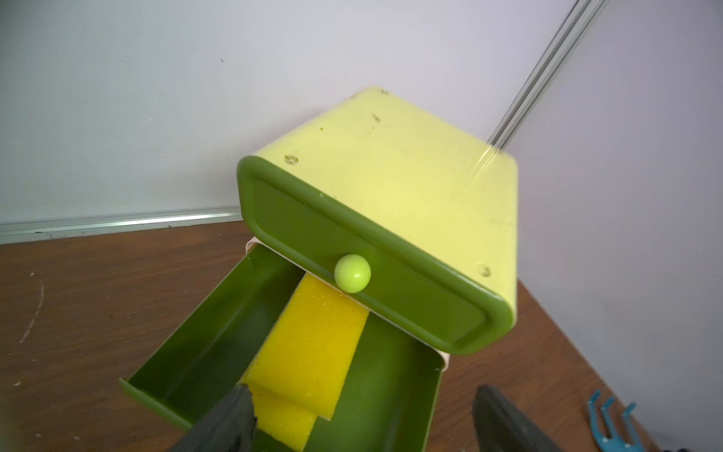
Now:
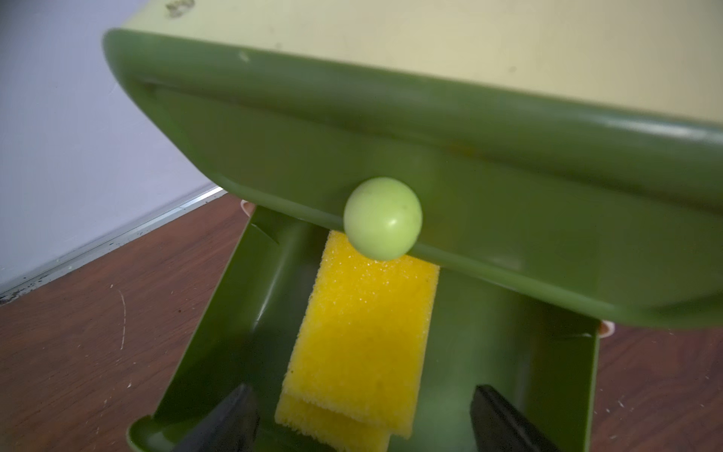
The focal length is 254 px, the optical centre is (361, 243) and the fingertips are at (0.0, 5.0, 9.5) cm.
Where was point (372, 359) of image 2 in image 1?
[315, 361]
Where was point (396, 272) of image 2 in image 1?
[342, 312]
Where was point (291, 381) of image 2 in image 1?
[255, 370]
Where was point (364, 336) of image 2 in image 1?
[313, 348]
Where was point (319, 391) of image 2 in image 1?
[275, 380]
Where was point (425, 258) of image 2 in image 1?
[364, 302]
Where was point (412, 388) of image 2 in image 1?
[338, 387]
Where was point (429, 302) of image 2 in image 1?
[358, 334]
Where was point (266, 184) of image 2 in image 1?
[291, 241]
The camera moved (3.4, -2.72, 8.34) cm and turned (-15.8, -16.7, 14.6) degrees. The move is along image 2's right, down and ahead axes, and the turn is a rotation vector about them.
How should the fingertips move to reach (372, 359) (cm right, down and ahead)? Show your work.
Match in image 1: (315, 361)
Lens distortion: small
With the camera's turn undone = (315, 361) rotated by (15.8, 16.7, -14.6) degrees = (410, 282)
Shift in y = 282 − 359 = -77 px
Pixels from centre = 282 − 243 = 39 px
Depth = (focal length × move down − pixels from centre × move ahead) ÷ shift = (254 × (-2.72) − 39 × 8.34) ÷ (-77) = (-690.88 − 325.26) ÷ (-77) = -1016.14 ÷ (-77) = 13.2 cm
Right of the camera ≈ 0.6 cm
Down from the camera ≈ 5.6 cm
From the fingertips = (right, down, depth) − fingertips = (0.6, 5.6, 13.2) − (0.0, 5.0, 9.5) = (0.6, 0.6, 3.7) cm
Between the fingers? no
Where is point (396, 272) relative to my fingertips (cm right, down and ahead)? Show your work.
Match in image 1: (342, 312)
Lens distortion: small, but non-square pixels can throw off triangulation
Depth ≈ 13.5 cm
Right of the camera = (x − centre x) × depth ÷ focal length = (396 − 361) × 13.5 ÷ 254 = 1.9 cm
Down from the camera = (y − centre y) × depth ÷ focal length = (272 − 243) × 13.5 ÷ 254 = 1.5 cm
From the fingertips = (right, down, depth) − fingertips = (1.9, 1.5, 13.5) − (0.0, 5.0, 9.5) = (1.9, -3.5, 4.0) cm
Between the fingers? no
